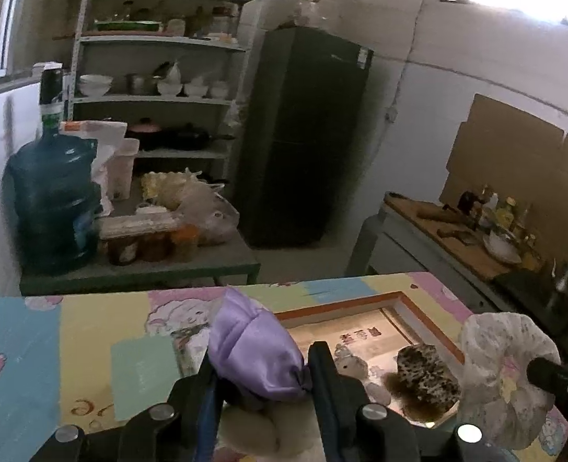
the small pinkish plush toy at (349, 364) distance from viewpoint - 0.34 m.
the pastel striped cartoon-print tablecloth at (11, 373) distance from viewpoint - 0.24 m.
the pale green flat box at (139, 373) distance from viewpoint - 0.24 m.
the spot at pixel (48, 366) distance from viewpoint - 0.27 m.
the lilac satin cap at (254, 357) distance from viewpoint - 0.10 m.
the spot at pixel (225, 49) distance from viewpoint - 1.76 m.
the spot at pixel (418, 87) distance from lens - 1.71 m.
